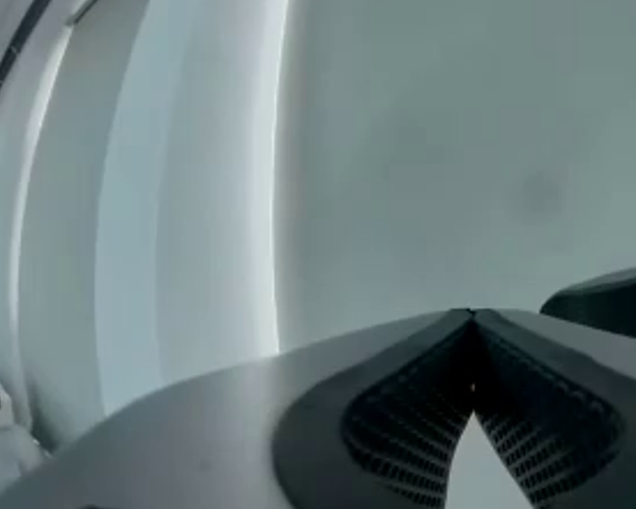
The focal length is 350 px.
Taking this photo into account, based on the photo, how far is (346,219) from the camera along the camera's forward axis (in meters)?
0.466

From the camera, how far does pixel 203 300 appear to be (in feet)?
1.587

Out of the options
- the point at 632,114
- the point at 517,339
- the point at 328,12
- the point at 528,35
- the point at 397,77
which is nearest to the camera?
the point at 517,339

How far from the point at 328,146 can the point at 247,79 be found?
0.186 m

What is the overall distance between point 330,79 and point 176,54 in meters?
0.233

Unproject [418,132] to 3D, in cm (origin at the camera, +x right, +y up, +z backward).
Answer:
(11.7, 14.8, -40.1)

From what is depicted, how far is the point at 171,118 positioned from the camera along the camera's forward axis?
46.1cm

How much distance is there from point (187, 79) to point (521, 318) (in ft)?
1.712

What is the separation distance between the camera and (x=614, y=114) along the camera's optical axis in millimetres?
249

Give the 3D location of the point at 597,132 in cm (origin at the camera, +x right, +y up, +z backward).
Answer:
(28.2, 11.5, -26.2)

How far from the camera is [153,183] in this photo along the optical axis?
1.512ft

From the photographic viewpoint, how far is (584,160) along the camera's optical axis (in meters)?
0.275

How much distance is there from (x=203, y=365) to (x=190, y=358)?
0.066 feet

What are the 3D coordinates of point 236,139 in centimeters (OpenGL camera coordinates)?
(-12.7, 16.2, -52.5)

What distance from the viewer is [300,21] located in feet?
1.820

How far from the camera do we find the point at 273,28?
0.570 m

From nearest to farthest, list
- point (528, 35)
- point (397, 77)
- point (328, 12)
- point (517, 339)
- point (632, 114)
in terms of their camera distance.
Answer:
point (517, 339) < point (632, 114) < point (528, 35) < point (397, 77) < point (328, 12)

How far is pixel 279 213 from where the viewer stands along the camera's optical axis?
1.793ft

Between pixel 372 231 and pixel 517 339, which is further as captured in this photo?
pixel 372 231

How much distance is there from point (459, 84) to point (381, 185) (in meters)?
0.164

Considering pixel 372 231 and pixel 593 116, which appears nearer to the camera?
pixel 593 116

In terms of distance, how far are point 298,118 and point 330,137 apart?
7.9 cm
